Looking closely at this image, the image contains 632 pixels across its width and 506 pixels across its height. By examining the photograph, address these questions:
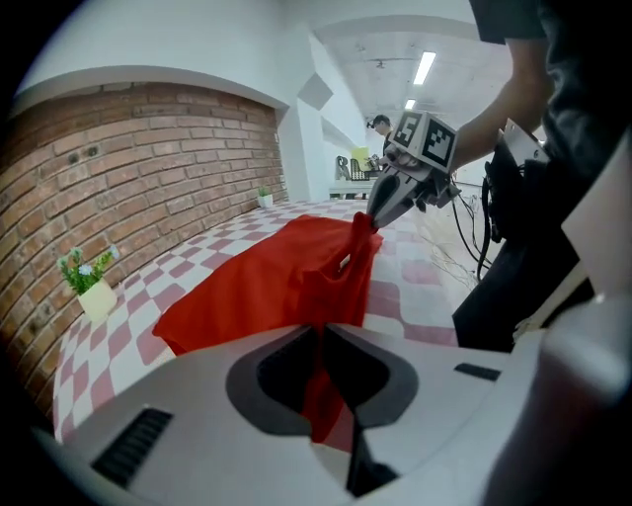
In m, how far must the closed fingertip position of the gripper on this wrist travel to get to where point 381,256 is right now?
0.20

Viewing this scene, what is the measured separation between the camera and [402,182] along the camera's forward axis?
0.20m

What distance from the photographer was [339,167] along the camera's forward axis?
2.26 meters

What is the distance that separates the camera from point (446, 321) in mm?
134

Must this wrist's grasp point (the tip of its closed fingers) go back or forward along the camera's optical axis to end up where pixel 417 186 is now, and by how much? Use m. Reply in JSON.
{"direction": "forward", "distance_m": 0.071}

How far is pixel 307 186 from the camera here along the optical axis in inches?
41.57

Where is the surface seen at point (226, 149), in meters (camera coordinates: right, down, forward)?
(-0.451, -0.522, 0.605)

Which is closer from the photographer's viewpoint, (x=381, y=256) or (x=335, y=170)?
(x=381, y=256)

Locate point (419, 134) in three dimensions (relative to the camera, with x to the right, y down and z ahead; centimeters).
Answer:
(13.0, -14.7, 13.6)

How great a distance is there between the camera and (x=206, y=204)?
1.892 feet

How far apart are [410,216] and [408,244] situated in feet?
0.72

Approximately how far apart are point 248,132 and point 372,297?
3.372ft

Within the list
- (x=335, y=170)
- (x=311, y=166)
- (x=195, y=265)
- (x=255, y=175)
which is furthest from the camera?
(x=335, y=170)

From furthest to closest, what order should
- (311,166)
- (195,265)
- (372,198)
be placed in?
(311,166), (195,265), (372,198)

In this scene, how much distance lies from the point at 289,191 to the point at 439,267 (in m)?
1.12

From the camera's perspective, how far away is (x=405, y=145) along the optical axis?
0.17 metres

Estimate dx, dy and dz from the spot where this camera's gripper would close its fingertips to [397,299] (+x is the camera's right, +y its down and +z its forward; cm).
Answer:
(10.1, 1.0, 6.9)

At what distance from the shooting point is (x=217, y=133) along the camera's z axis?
53.6 cm

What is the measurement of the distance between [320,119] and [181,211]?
1317 millimetres

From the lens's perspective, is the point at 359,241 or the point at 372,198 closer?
the point at 359,241

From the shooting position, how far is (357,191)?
1.38 meters

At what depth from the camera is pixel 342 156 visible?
2.23 meters

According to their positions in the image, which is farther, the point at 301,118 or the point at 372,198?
the point at 301,118

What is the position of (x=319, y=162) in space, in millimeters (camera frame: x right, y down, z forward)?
(33, -757, 1149)

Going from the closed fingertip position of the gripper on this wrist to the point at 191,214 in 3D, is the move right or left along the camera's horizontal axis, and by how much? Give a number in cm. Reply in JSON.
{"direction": "left", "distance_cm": 53.5}

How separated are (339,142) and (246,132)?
2.16 meters

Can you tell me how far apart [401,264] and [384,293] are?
0.08 m
